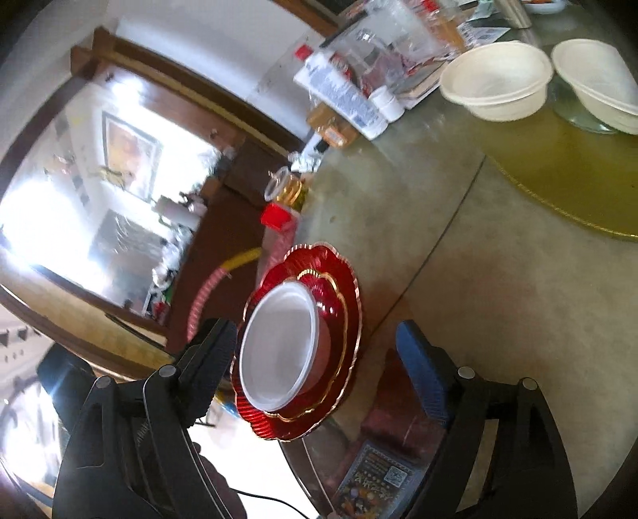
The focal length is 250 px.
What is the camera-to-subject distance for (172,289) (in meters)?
0.990

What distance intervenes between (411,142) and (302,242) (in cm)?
24.3

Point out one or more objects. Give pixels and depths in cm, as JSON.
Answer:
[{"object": "table", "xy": [498, 300], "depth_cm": 15.7}]

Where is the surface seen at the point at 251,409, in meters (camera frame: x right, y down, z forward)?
(-0.068, 0.156, 0.219)

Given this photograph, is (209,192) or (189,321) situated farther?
(209,192)

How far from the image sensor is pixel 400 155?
31.6cm

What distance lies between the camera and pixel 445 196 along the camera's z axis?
236mm

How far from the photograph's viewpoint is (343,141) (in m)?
0.383

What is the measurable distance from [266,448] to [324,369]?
1271 mm

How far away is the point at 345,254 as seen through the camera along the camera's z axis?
32.6 cm

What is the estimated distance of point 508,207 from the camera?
0.173 metres

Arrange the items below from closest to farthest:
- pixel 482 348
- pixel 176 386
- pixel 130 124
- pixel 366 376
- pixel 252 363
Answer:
pixel 176 386 < pixel 482 348 < pixel 366 376 < pixel 252 363 < pixel 130 124

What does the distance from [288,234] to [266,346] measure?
24.0cm

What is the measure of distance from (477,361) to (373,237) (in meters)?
0.193

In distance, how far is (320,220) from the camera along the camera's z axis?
40.8cm

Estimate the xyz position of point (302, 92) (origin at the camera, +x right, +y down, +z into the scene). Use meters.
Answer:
(-0.096, -1.187, 1.445)

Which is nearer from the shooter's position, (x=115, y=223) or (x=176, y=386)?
(x=176, y=386)

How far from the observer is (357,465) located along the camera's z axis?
0.152m
